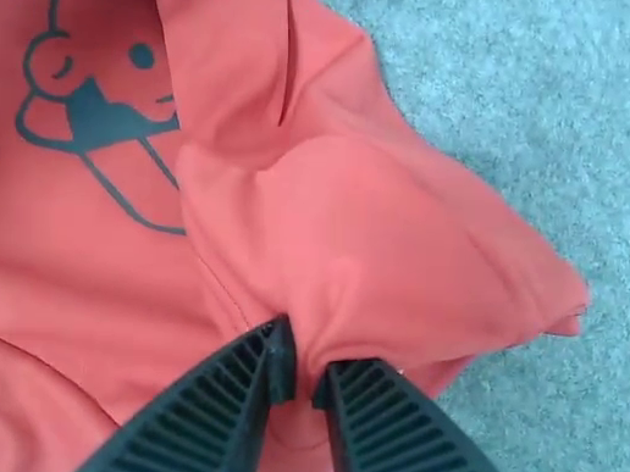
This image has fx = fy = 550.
- closer to camera (the surface at <473, 437> vs the surface at <71, 227>): the surface at <71, 227>
- Euclidean distance the surface at <116, 126> to the surface at <33, 107>: 28 millimetres
- the surface at <111, 292> depth from viewpoint: 190 millimetres
- depth at the surface at <33, 107>: 196 millimetres
